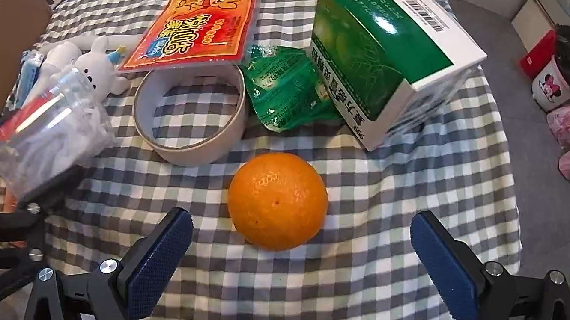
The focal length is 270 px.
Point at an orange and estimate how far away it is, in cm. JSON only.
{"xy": [276, 194], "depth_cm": 15.5}
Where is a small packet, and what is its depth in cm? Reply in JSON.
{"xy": [287, 96], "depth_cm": 19.9}
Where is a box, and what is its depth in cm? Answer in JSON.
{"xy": [390, 57], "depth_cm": 12.3}
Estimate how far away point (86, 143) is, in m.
0.133
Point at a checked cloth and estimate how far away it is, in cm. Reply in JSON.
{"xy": [357, 288], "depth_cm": 16.4}
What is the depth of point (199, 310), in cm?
15.0
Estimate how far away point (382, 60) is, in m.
0.129
